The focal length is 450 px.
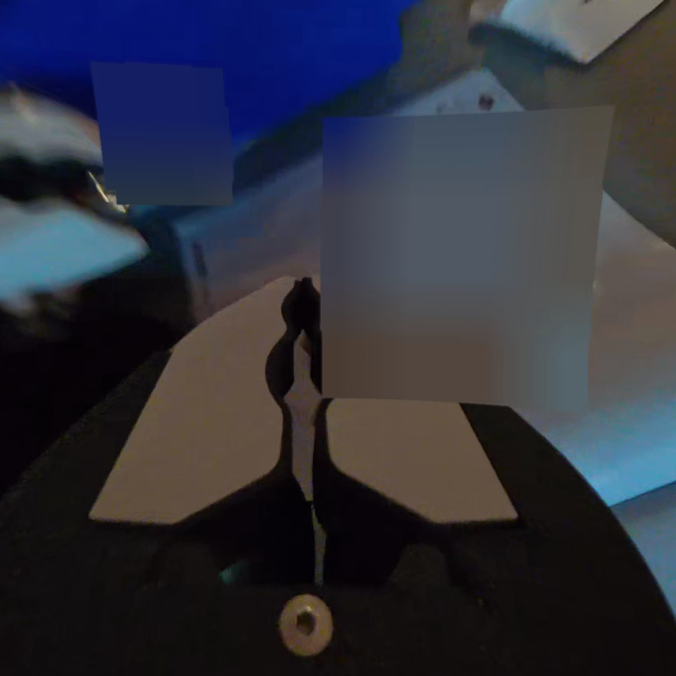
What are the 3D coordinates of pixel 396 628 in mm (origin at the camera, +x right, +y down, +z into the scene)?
(6, 31, 51)

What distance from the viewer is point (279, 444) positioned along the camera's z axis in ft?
0.246

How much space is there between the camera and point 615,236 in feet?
0.547

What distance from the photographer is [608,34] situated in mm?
203

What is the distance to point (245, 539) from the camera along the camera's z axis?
7.2 centimetres

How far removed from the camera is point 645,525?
133 mm

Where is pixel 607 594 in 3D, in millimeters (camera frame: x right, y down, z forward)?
(33, 31, 60)

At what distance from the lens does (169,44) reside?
7.30 inches

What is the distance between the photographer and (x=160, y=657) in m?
0.048

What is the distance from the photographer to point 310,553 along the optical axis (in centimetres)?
15.4

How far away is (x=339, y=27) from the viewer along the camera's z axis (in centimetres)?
20.5
